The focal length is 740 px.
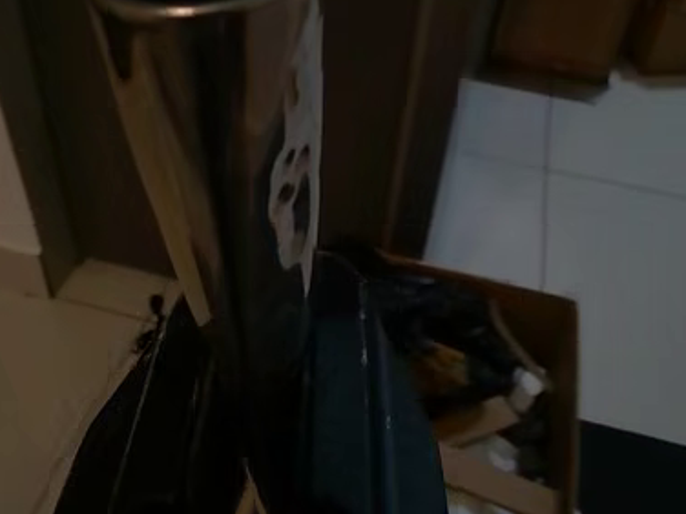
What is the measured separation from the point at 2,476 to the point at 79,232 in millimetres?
342

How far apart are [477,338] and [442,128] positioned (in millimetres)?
227

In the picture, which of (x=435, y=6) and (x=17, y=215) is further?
(x=17, y=215)

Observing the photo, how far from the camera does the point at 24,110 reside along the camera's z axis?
0.87 metres

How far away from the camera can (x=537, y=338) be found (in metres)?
0.92

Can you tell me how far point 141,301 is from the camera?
1.06 metres

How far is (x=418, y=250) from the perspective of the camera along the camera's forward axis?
2.975 ft

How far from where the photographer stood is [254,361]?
7.0 cm

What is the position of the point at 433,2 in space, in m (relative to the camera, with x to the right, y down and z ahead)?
(0.087, -0.245, 0.687)

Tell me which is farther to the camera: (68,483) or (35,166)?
(35,166)

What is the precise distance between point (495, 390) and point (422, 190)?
23.7 centimetres

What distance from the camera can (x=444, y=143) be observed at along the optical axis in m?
0.80

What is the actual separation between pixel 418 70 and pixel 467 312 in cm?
26.3

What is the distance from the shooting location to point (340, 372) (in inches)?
2.83

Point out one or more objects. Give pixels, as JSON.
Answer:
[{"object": "shiny metal tube", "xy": [207, 106]}]

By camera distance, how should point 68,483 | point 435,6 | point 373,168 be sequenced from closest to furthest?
point 68,483 < point 435,6 < point 373,168

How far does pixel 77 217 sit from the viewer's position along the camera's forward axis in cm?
103.3

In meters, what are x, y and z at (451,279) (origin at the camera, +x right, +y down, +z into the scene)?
(0.130, 0.025, 0.886)
